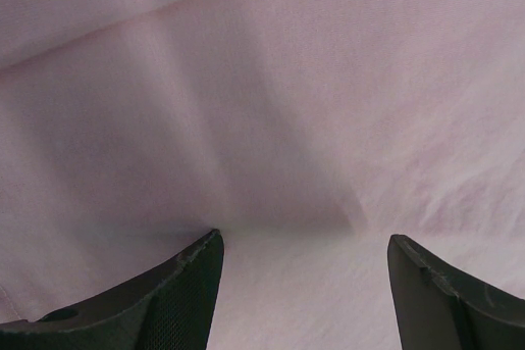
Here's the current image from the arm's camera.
the cloth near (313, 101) L-R distance from jaws:
Right: 0.1 inches
TCP to the cloth along tool axis:
1.5 inches
